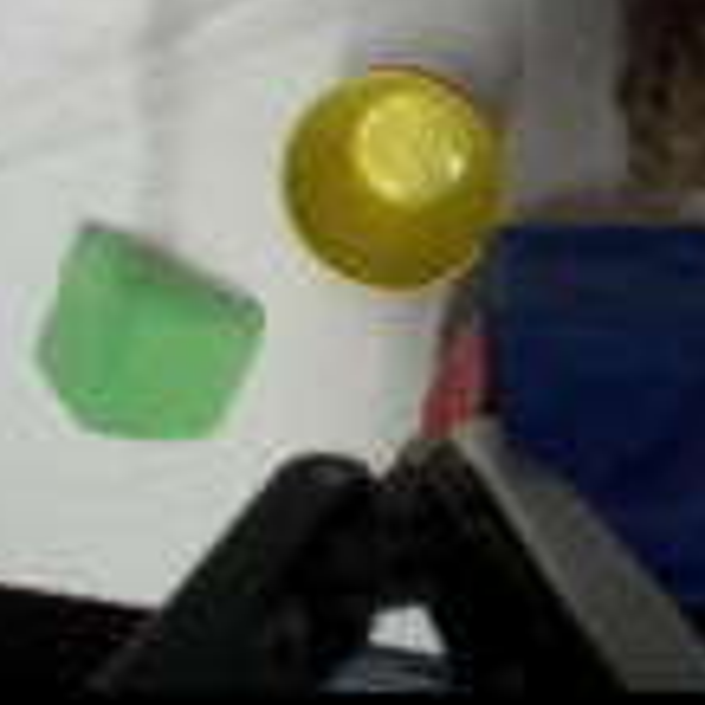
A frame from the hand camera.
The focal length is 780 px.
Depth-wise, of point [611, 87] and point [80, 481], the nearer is point [611, 87].
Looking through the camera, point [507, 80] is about 0.34 metres away.
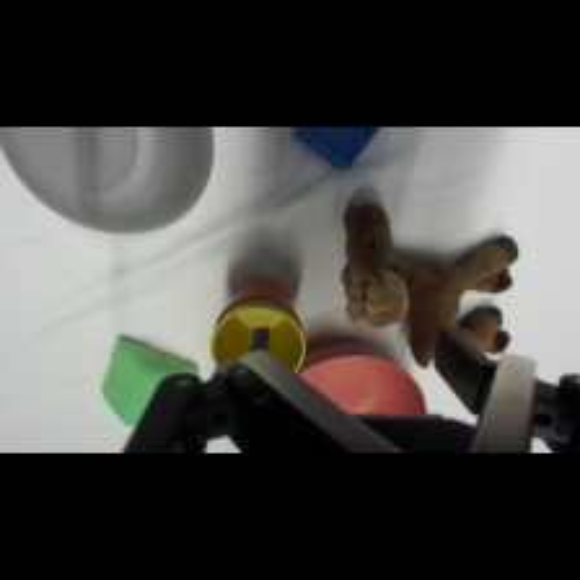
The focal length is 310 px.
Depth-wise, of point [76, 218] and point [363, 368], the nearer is point [76, 218].
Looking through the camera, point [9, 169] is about 0.29 metres away.
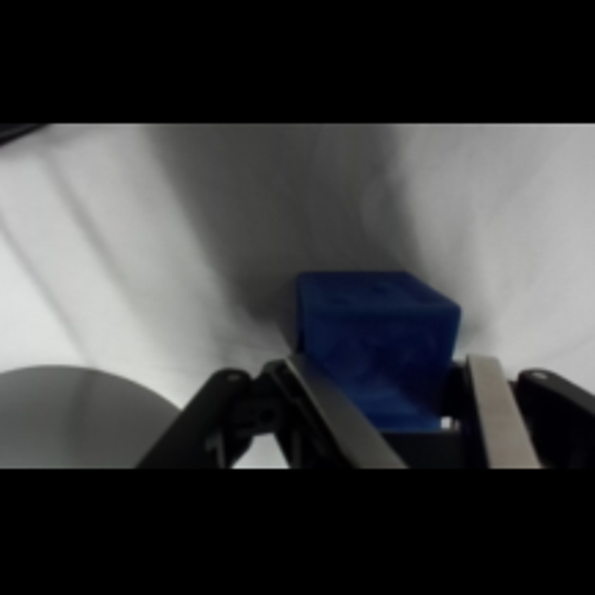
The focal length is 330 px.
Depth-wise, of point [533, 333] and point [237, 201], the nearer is point [237, 201].
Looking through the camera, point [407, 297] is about 0.12 metres away.
